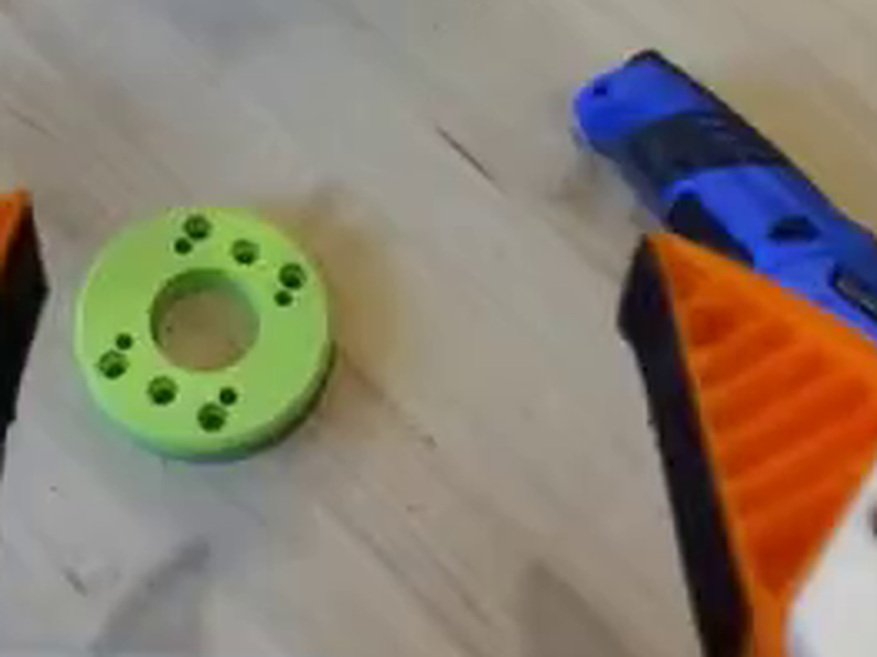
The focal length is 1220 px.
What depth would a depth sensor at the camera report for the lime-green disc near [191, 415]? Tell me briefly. About 0.407 metres.
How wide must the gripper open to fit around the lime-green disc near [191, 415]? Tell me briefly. Close to 0.087 metres.
